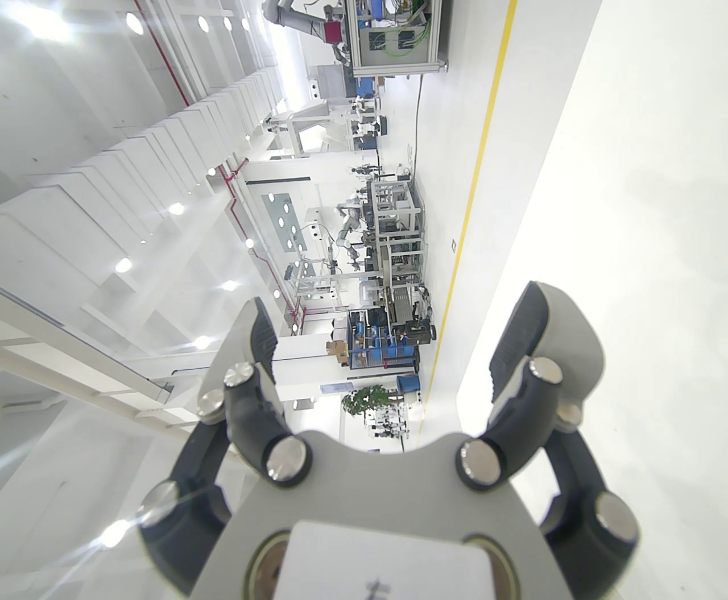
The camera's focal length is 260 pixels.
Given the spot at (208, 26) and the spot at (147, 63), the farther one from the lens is the spot at (208, 26).
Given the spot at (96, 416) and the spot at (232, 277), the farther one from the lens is the spot at (232, 277).
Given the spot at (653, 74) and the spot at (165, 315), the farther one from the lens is the spot at (165, 315).
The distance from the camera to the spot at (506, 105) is 1.72 m.
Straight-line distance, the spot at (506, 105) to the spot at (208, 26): 5.52 m.
